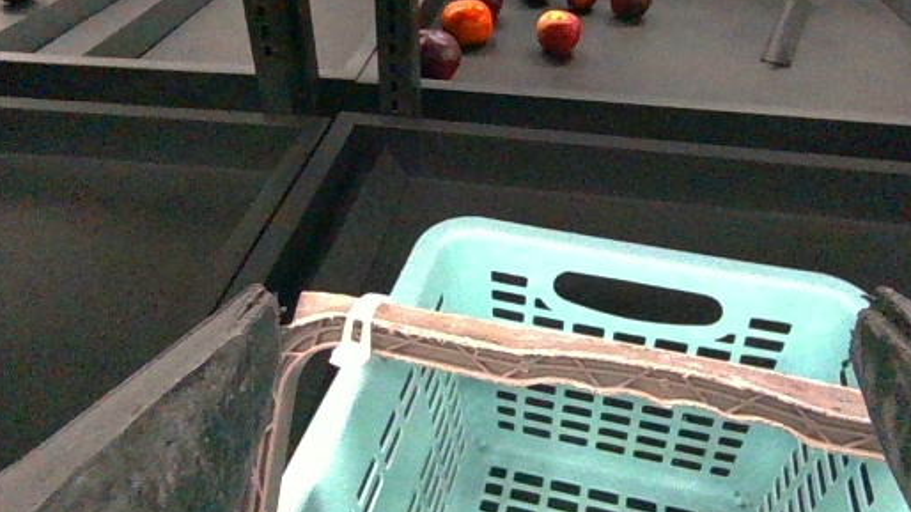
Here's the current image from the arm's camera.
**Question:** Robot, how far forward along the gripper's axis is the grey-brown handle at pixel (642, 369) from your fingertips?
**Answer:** roughly 94 mm

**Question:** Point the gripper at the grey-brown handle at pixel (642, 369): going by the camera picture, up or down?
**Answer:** down

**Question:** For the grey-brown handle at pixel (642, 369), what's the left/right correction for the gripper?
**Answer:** 40 mm right

